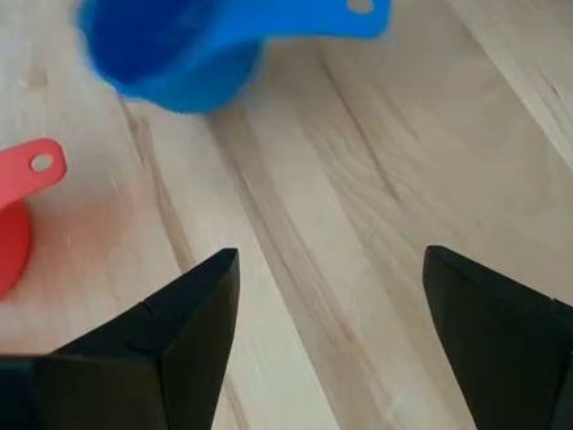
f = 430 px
[INFO] Own-frame vertical TCP shift toward the bright blue cup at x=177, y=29: Up.
[INFO] the bright blue cup left/right from fingers: Left: 6.8 cm.
[INFO] fingertips to the bright blue cup along approach axis: 12.4 cm.
